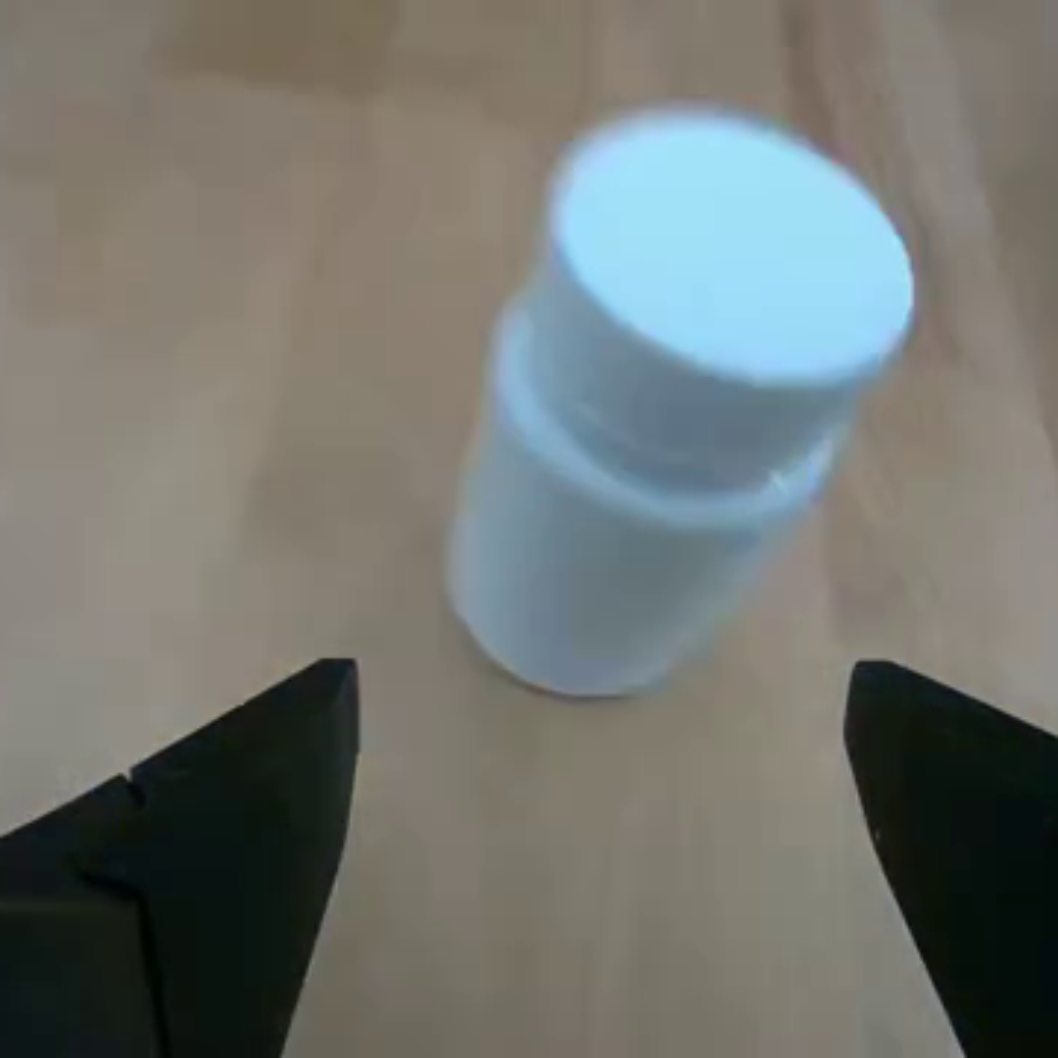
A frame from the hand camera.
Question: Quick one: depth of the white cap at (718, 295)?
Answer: It's roughly 8.7 centimetres from the lens.

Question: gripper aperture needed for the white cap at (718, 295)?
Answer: 3.2 centimetres or so.

